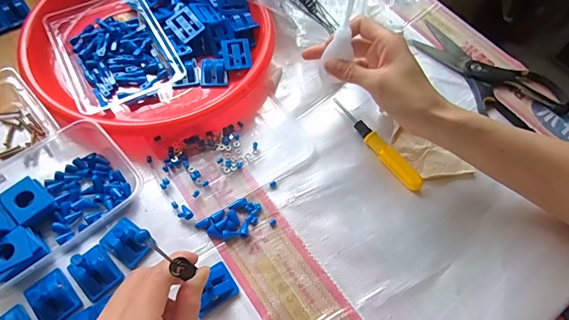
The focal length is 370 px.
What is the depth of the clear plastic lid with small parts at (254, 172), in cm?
41.7
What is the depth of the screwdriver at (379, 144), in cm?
42.6
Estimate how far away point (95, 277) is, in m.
0.316
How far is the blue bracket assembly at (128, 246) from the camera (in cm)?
35.8
